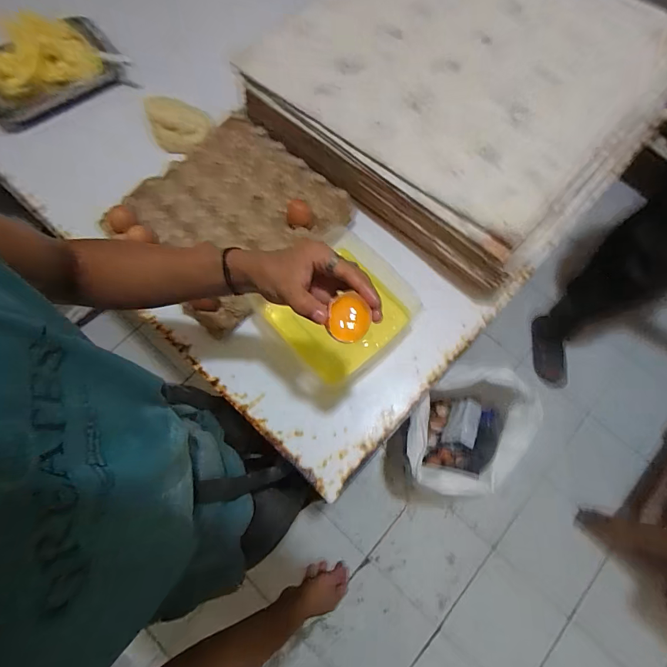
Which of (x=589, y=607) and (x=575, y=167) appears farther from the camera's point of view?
(x=589, y=607)

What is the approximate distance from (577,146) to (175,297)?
0.621 m

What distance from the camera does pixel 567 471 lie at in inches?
47.58

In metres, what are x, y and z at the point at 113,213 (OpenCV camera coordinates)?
(-0.349, -0.191, 0.642)

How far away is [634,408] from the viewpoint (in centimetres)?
118.8

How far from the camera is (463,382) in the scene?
882mm

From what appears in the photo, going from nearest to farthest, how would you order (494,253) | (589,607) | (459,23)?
(494,253), (459,23), (589,607)

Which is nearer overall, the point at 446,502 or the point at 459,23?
the point at 459,23

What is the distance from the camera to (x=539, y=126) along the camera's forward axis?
56.4 cm

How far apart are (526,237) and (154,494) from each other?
55.0 cm

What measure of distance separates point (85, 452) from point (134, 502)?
5.9 cm

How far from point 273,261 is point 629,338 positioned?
1474mm

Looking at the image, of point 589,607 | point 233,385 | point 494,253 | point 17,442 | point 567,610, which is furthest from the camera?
point 589,607

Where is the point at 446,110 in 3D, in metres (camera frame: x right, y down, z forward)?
(0.188, -0.362, 0.600)

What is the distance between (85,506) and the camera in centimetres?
25.6

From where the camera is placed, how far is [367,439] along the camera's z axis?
1.767 feet

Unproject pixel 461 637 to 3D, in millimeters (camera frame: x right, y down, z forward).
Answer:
(389, 924, 1036)

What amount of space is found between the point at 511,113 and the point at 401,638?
54.00 inches

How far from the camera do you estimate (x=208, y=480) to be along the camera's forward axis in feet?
1.544

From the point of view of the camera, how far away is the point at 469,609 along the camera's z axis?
3.509ft

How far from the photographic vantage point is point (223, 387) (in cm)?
58.3

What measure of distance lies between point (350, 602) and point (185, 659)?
3.012ft

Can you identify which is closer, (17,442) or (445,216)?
(17,442)
